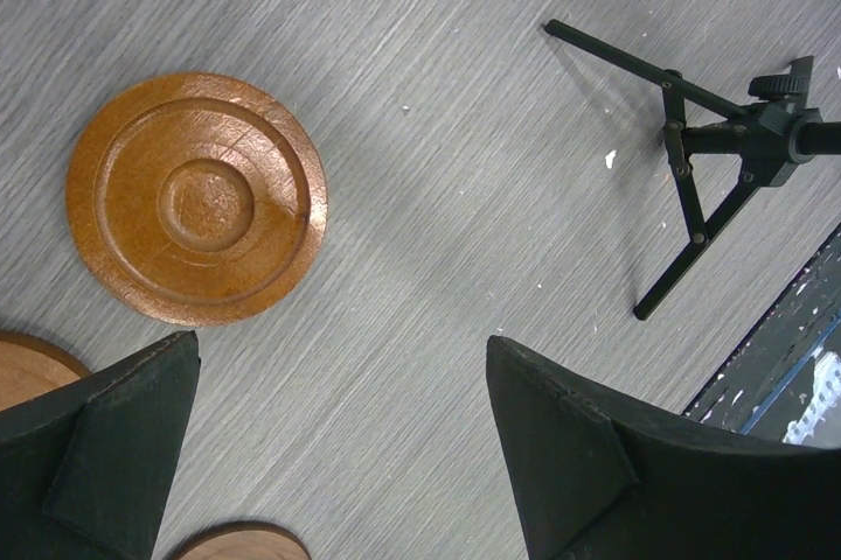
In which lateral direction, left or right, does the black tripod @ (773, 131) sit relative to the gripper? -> Right.
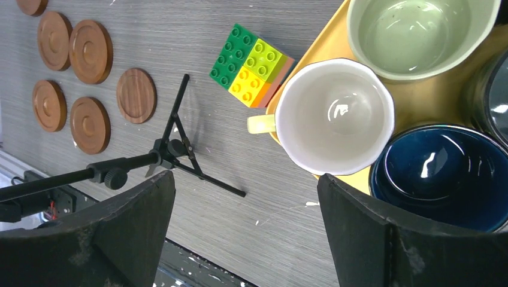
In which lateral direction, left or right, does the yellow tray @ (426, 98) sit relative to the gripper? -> Right.
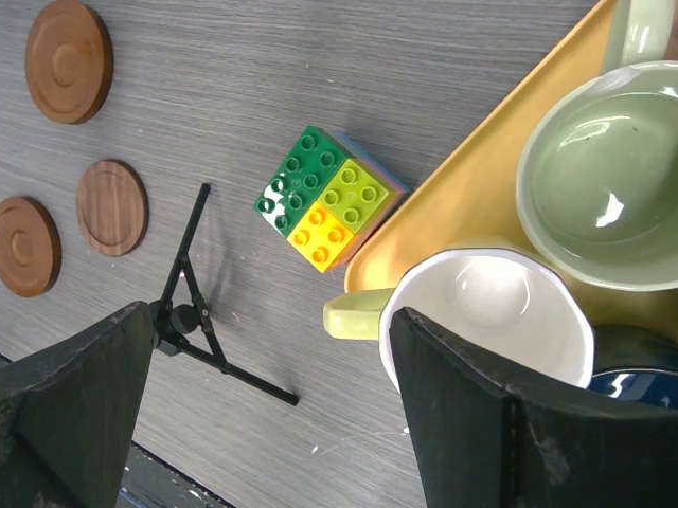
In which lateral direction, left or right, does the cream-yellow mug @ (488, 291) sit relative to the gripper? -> Right.
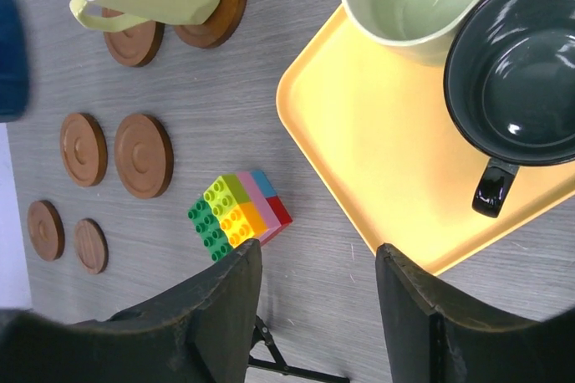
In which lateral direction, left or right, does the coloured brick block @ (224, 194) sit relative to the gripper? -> Left.
